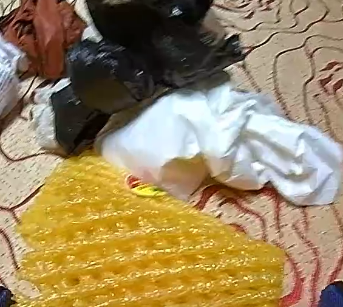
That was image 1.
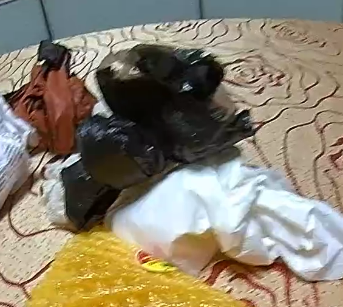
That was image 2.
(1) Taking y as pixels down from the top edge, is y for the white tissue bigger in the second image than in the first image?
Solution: Yes
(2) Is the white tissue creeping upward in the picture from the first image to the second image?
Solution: No
